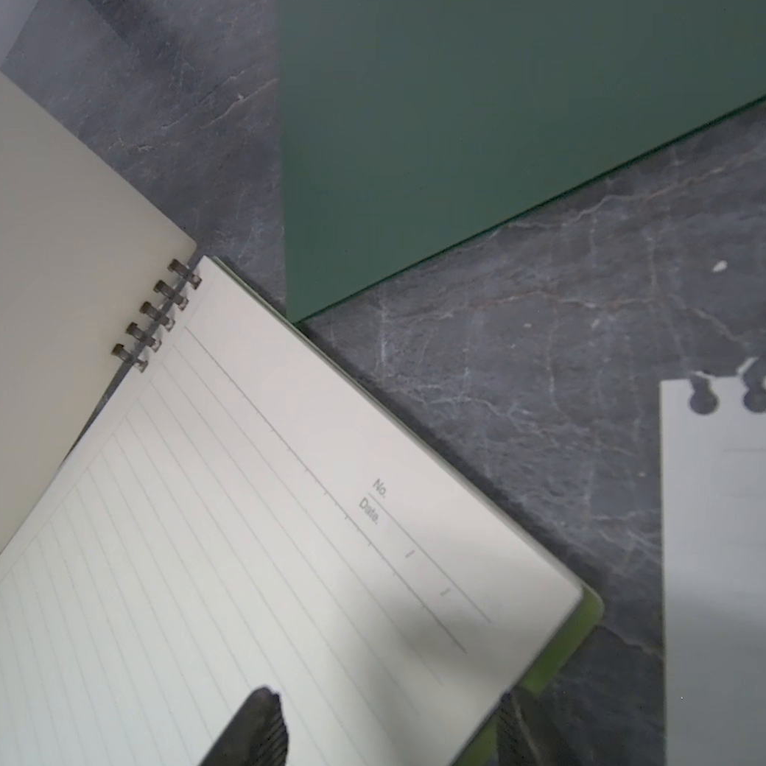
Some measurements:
the dark green notebook at pixel column 459, row 104 left-right offset ... right: 2 cm
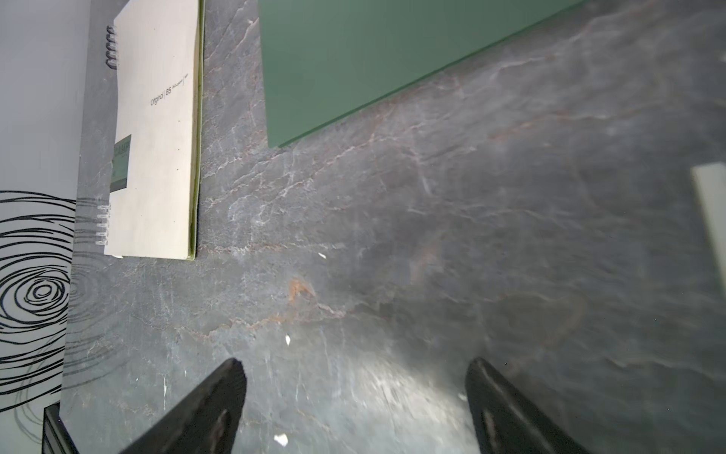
the cream notebook at pixel column 149, row 224 left-right offset ... left: 19 cm
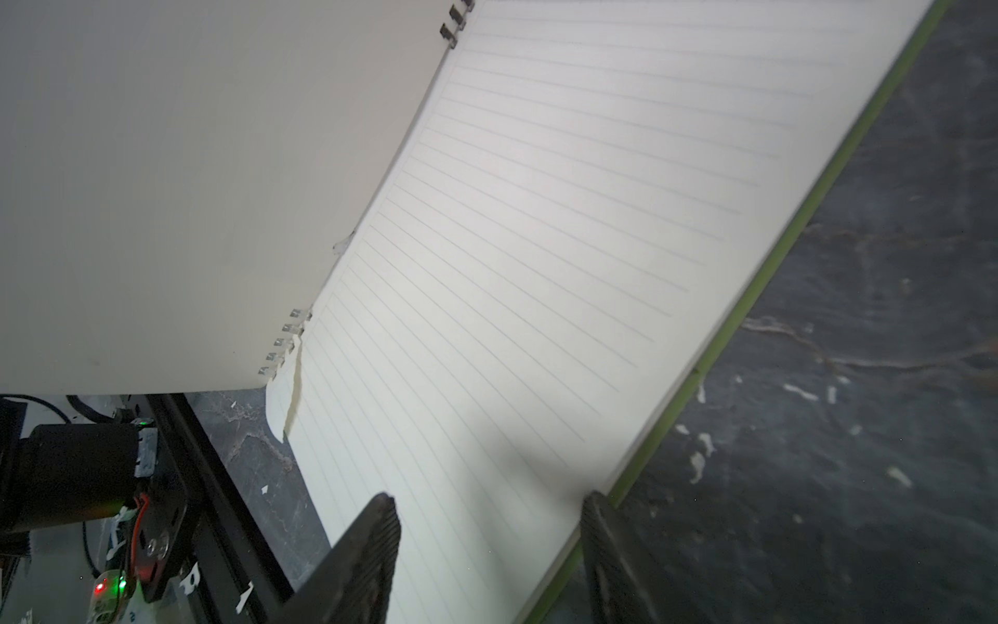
the top lined page at pixel column 625, row 139 left-right offset ... right: 5 cm
